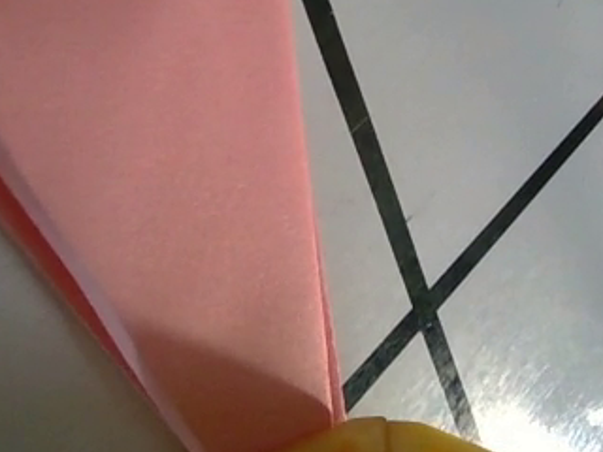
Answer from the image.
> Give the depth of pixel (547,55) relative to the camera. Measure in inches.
~4.7 in
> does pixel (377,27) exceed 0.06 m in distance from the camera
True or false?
true
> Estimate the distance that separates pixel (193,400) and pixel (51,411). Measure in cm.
~1.4 cm
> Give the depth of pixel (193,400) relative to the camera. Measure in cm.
~7.7 cm
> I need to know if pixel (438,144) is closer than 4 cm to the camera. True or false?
false
